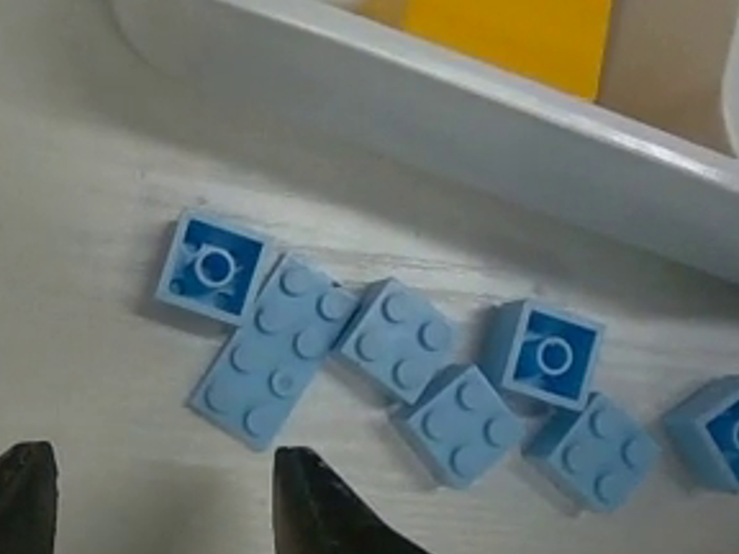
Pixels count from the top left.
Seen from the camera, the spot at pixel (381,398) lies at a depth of 7.1 inches.
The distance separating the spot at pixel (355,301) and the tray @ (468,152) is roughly 1.3 inches.
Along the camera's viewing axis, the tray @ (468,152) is 6.7 inches out.
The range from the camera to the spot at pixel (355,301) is 7.1 inches.
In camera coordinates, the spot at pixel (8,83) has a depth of 6.6 inches.
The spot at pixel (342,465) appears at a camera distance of 7.0 inches.
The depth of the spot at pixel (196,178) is 6.9 inches.
